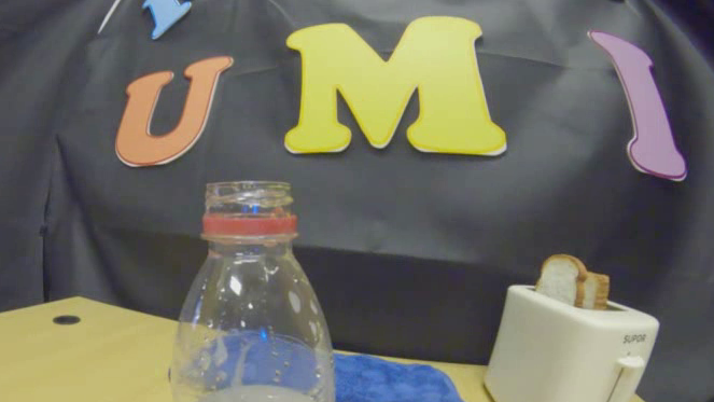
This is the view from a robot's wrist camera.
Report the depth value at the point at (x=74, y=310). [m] 0.456 meters.
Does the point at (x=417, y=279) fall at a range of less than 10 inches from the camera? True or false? false
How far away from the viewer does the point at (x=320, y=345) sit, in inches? The point at (x=320, y=345) sits about 3.9 inches away.
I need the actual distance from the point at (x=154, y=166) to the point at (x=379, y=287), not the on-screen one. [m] About 0.485 meters, straight-line.
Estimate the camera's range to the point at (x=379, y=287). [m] That's 0.458 meters.
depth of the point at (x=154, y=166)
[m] Maybe 0.585 meters.
